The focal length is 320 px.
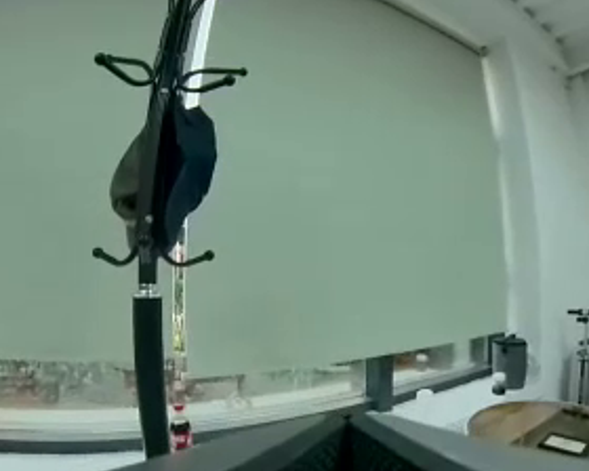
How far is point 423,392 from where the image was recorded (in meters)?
1.213

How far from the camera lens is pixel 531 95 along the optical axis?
1628 mm

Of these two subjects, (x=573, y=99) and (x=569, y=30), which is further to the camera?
(x=573, y=99)

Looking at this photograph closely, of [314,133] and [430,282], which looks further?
[430,282]

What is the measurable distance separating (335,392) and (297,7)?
175.0cm

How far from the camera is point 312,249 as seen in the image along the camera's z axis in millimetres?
1167

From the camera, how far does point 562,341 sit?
1.451 metres

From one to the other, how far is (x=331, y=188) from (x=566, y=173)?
1780 millimetres

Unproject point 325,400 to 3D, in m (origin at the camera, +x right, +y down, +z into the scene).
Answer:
(0.120, 0.718, 1.265)

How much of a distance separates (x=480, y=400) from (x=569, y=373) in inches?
32.80

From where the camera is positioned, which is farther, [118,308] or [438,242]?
[438,242]

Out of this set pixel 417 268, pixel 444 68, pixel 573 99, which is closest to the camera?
pixel 417 268

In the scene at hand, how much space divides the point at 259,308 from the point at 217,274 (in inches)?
7.18

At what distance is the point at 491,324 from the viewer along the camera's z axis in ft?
4.852

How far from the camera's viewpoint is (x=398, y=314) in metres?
1.266

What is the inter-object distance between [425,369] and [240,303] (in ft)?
3.609

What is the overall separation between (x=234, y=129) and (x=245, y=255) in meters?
0.455

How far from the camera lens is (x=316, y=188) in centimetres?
120.5

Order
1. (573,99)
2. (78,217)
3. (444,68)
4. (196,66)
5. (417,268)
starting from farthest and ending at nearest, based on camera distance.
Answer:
1. (573,99)
2. (444,68)
3. (417,268)
4. (196,66)
5. (78,217)

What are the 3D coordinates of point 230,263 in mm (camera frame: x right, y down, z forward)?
(-215, 94, 1057)

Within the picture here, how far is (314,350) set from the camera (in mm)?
1115

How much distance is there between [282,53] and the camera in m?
1.230

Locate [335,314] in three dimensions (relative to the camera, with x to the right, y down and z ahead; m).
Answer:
(0.152, 0.300, 1.164)
